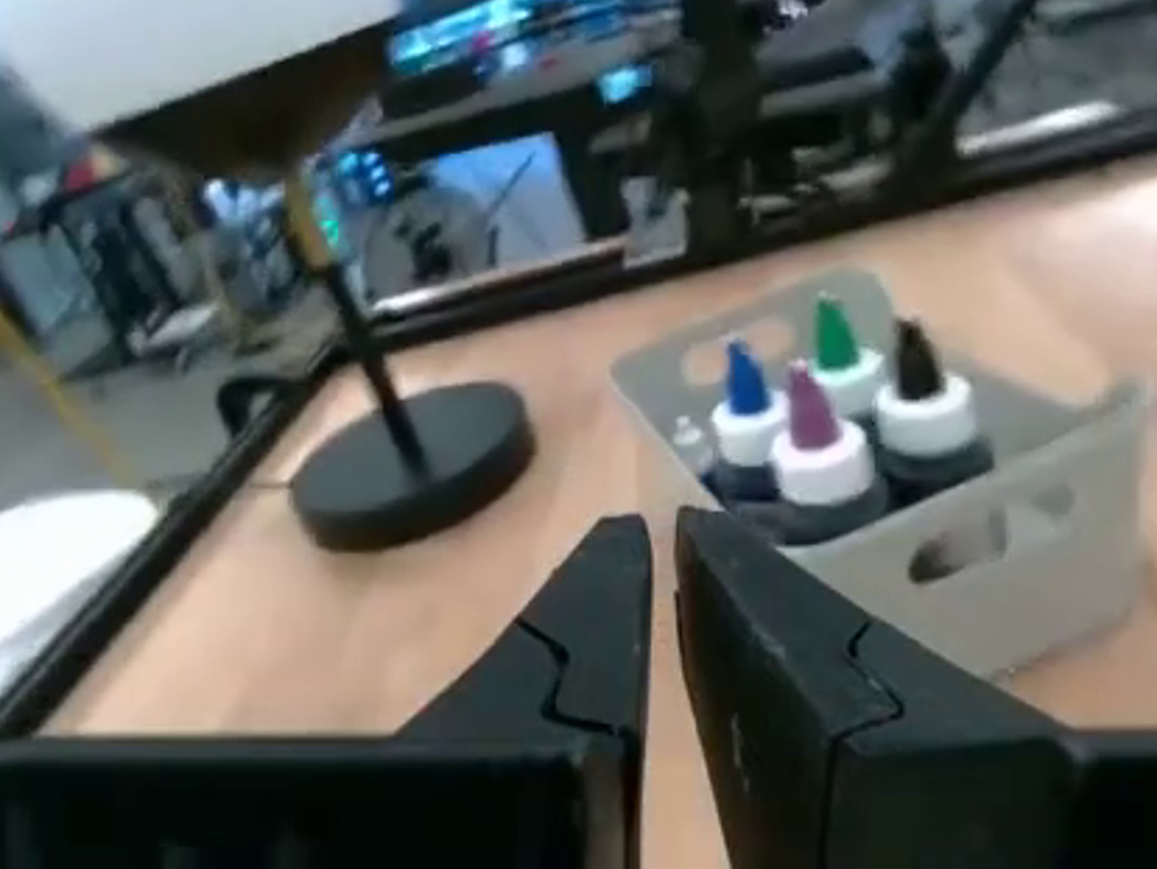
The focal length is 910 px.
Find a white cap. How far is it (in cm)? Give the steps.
Location: (926, 426)
Edges: (877, 425), (974, 411)
Size in the image = √((974 - 877)² + (425 - 411)²) = 98 px
Real size ≈ 2.8 cm
Depth = focal length × real size / size in the image = 910 × 2.8 / 98 = 26.0 cm
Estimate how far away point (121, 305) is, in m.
4.357
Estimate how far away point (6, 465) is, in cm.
367.2
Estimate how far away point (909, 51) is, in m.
0.820
